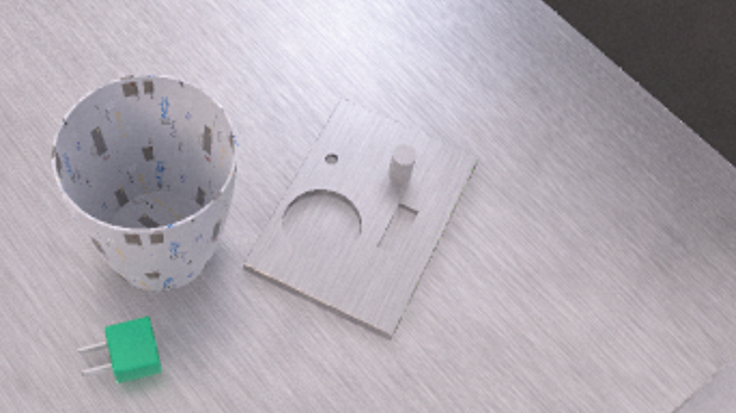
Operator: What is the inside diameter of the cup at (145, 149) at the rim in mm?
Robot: 88
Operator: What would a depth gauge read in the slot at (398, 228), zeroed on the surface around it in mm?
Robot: 5
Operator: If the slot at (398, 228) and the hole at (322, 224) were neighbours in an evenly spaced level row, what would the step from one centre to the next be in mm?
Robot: 44
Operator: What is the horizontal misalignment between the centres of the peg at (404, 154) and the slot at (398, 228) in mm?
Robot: 37
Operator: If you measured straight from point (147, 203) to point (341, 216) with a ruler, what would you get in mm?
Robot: 114
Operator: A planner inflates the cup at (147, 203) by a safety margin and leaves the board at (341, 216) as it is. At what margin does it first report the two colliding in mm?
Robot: 18
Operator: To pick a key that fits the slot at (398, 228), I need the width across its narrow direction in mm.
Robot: 12
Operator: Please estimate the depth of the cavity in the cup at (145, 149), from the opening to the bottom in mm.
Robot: 97
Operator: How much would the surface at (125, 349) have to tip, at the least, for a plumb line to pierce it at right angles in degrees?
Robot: 0
